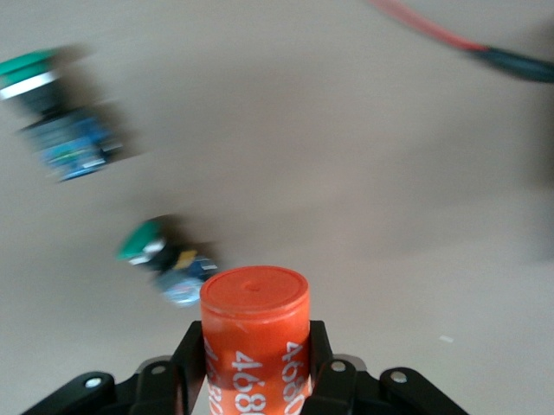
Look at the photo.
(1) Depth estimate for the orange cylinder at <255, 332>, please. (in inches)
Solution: roughly 4.7 inches
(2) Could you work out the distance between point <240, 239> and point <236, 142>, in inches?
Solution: roughly 3.5 inches
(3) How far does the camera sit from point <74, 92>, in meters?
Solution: roughly 0.233 meters
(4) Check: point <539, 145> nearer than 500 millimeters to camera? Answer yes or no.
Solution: yes
